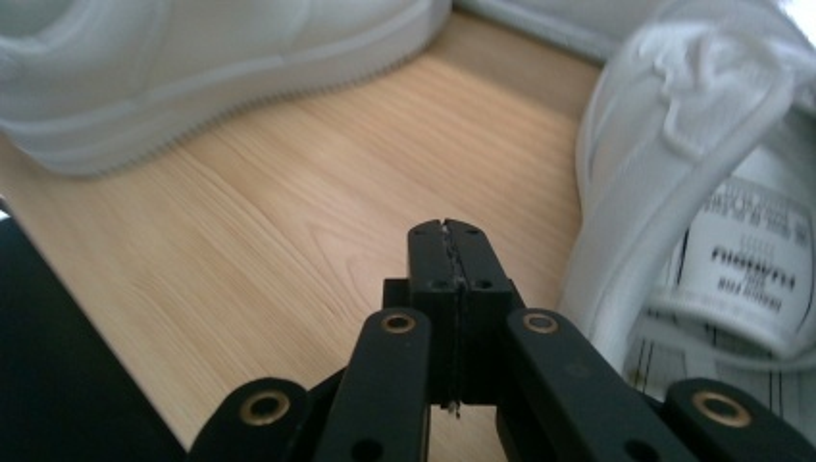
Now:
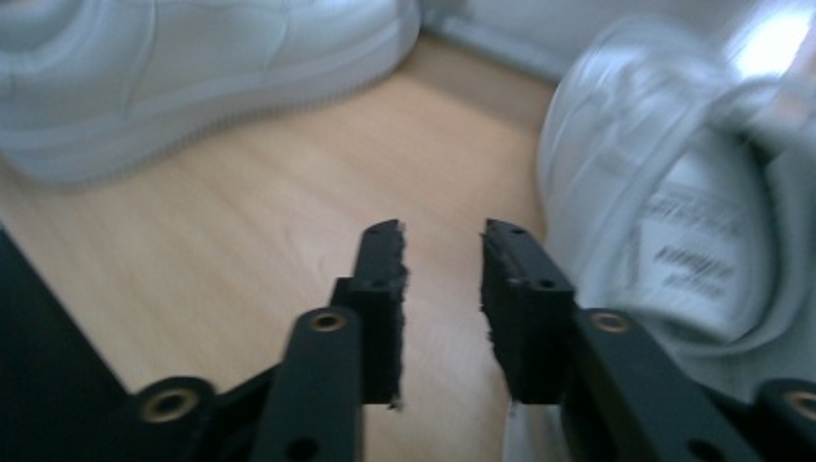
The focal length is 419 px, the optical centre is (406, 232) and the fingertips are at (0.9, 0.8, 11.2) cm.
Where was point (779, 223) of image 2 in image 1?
out of view
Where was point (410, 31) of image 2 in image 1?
[442, 8]
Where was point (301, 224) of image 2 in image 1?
[326, 219]
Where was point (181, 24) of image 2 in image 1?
[196, 2]
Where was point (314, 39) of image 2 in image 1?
[338, 17]
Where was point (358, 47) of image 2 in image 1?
[386, 25]
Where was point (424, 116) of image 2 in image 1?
[456, 101]
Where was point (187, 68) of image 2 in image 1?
[202, 50]
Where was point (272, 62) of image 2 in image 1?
[293, 43]
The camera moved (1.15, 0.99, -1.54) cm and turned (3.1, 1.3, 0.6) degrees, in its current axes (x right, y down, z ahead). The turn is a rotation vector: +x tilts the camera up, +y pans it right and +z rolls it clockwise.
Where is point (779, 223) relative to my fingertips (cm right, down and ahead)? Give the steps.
In image 1: out of view, so can't triangulate
Depth by eye ≈ 15.7 cm
Right of the camera = (x - centre x) × depth / focal length = (779 - 406) × 15.7 / 419 = 14.0 cm
Down from the camera = (y - centre y) × depth / focal length = (223 - 232) × 15.7 / 419 = -0.3 cm
From the fingertips = (right, down, depth) - fingertips = (14.0, -0.3, 15.7) - (0.9, 0.8, 11.2) = (13.1, -1.1, 4.5) cm
If I closed now, would that point be between the fingertips? no
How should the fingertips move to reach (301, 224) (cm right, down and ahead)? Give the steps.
In image 1: (326, 219)
Lens distortion: small
Without the rotation = (326, 219) rotated by (-3.1, -1.3, -0.6) degrees = (316, 243)
Parallax in y = 243 - 224 = 19 px
Pixels from centre = 243 - 232 = 11 px
Depth = (focal length × move down - pixels from centre × move ahead) / parallax = (419 × 0.99 - 11 × (-1.54)) / 19 = (414.81 - (-16.94)) / 19 = 431.75 / 19 = 22.7 cm
Right of the camera = (x - centre x) × depth / focal length = (301 - 406) × 22.7 / 419 = -5.7 cm
Down from the camera = (y - centre y) × depth / focal length = (224 - 232) × 22.7 / 419 = -0.4 cm
From the fingertips = (right, down, depth) - fingertips = (-5.7, -0.4, 22.7) - (0.9, 0.8, 11.2) = (-6.6, -1.2, 11.5) cm
If I closed now, would that point be between the fingertips? no
